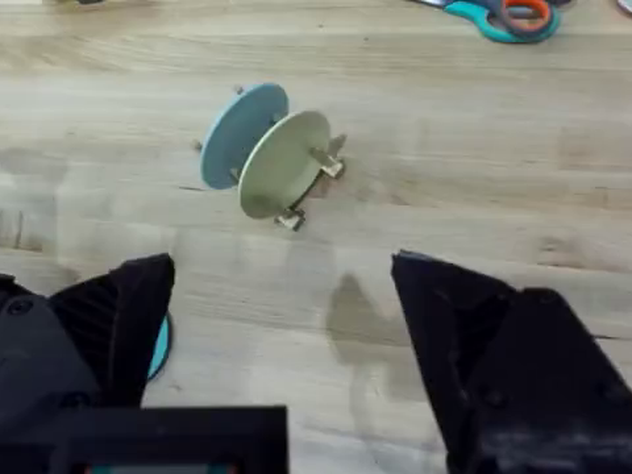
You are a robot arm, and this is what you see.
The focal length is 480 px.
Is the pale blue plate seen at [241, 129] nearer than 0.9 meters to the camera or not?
Yes
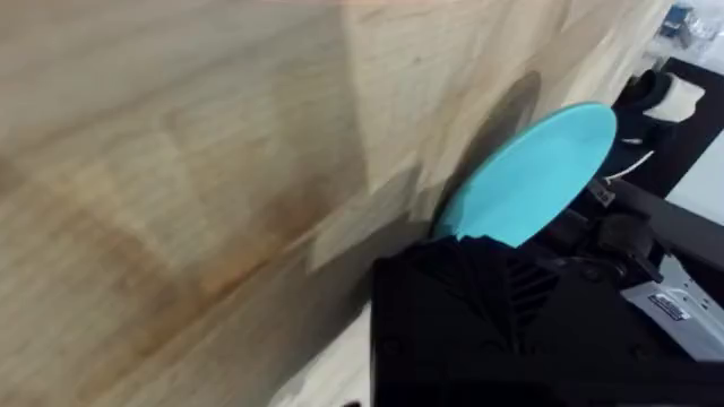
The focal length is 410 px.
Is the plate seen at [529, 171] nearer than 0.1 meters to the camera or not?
No
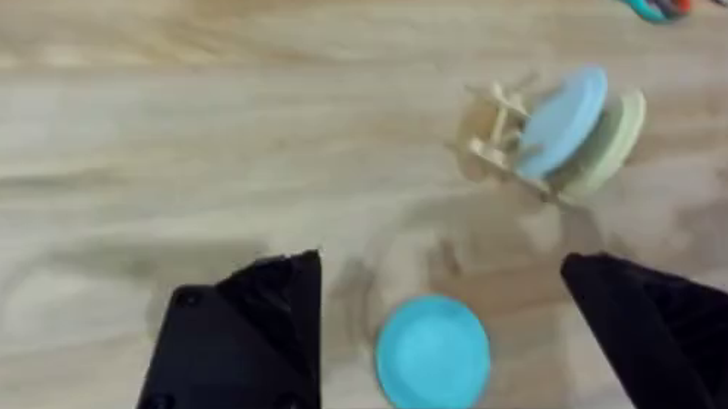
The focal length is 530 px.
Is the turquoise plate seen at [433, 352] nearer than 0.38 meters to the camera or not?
No
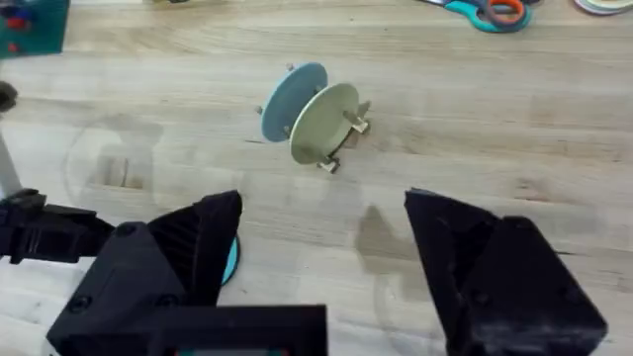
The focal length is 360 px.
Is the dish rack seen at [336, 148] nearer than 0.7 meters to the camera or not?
Yes
